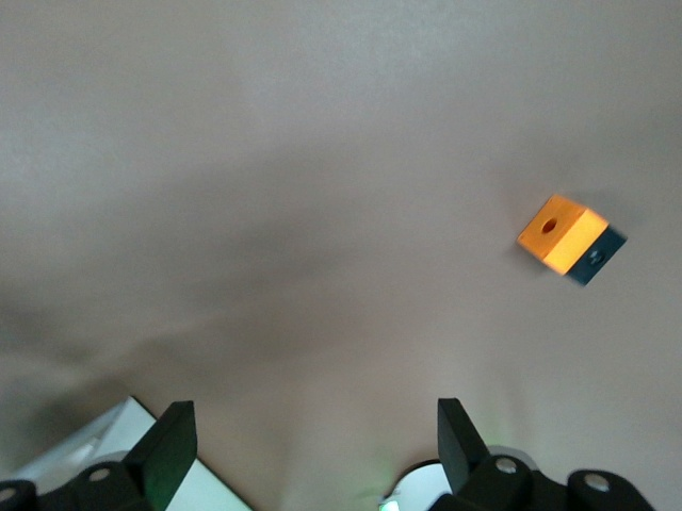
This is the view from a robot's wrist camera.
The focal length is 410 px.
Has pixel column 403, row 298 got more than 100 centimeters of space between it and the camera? No
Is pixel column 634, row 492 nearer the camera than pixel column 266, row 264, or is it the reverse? pixel column 634, row 492
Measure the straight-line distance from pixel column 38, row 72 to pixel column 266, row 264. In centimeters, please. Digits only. 32.7
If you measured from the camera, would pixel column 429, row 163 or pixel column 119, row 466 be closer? pixel column 119, row 466
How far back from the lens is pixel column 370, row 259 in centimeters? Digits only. 53.6
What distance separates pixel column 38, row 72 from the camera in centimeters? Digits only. 44.6
